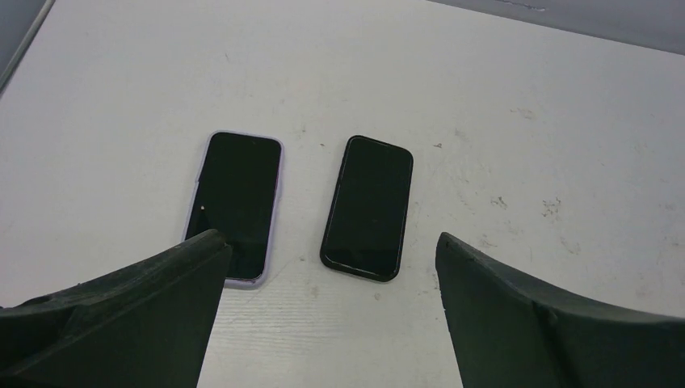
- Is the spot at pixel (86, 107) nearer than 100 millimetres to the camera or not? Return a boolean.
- false
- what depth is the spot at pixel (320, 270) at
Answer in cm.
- approx. 32.0 centimetres
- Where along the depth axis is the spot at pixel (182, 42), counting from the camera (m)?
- approx. 0.406 metres
